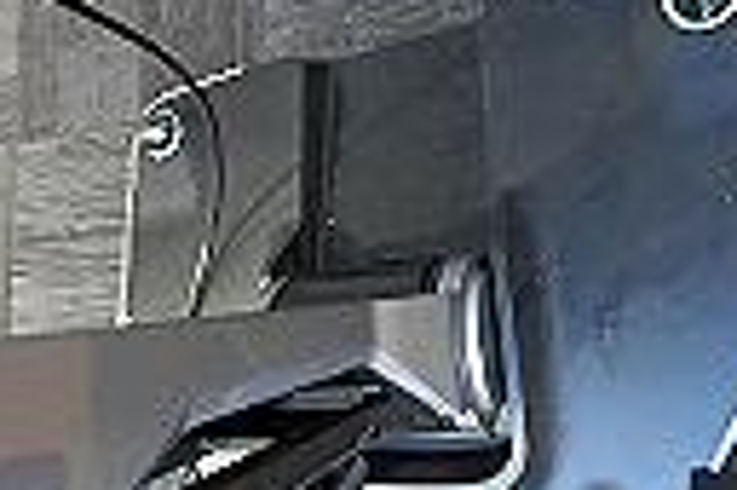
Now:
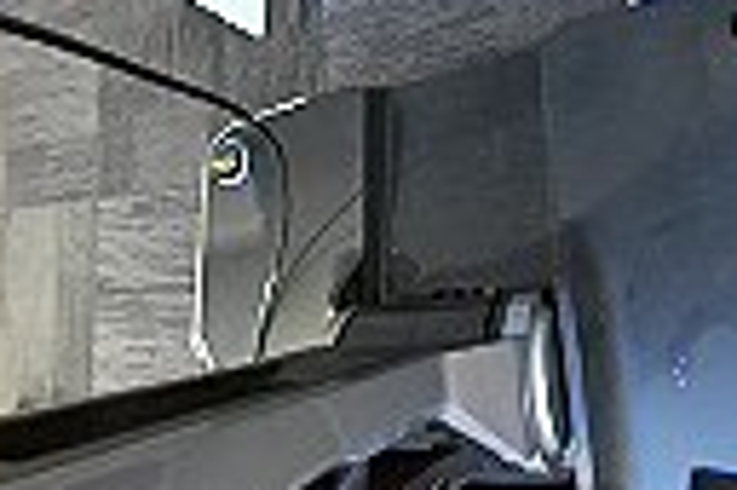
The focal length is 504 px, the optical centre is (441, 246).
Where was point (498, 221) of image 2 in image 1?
[436, 192]
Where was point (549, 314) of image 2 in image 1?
[485, 274]
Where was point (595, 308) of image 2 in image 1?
[531, 273]
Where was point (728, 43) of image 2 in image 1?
[654, 16]
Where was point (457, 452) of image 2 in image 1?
[389, 400]
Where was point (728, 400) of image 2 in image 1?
[652, 356]
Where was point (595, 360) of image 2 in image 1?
[529, 323]
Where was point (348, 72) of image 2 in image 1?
[291, 50]
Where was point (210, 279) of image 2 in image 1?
[139, 257]
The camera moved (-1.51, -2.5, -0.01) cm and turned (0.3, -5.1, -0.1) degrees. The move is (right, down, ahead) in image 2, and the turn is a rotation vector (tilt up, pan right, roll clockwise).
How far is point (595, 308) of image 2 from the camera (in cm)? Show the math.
Same point in image 1: (531, 273)
Lens distortion: small
Corrected for the turn = (531, 273) rotated by (-0.3, 5.1, 0.1) degrees = (578, 276)
Disparity in y = 276 - 308 = -32 px
Pixels from centre = 276 - 246 = 30 px
Depth = (focal length * move down - pixels from centre * move ahead) / disparity = (504 * (-2.5) - 30 * (-0.01)) / (-32) = (-1260 - (-0.3)) / (-32) = -1259.7 / (-32) = 39.4 cm
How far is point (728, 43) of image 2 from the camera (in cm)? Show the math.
Same point in image 1: (654, 16)
Lens distortion: small
Corrected for the turn = (654, 16) rotated by (-0.3, 5.1, 0.1) degrees = (709, 10)
Disparity in y = 10 - 43 = -33 px
Pixels from centre = 10 - 246 = -236 px
Depth = (focal length * move down - pixels from centre * move ahead) / disparity = (504 * (-2.5) - (-236) * (-0.01)) / (-33) = (-1260 - 2.36) / (-33) = -1262.36 / (-33) = 38.3 cm
